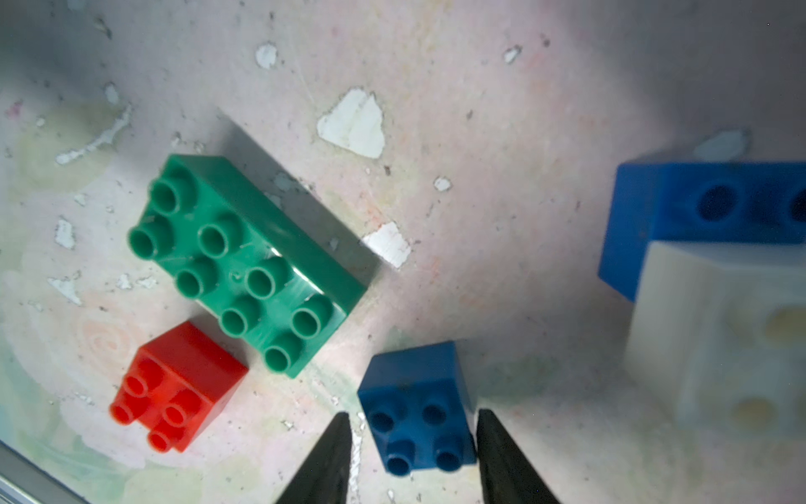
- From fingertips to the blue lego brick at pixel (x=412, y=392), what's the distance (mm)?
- Roughly 17 millimeters.
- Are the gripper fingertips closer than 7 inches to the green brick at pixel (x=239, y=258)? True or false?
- True.
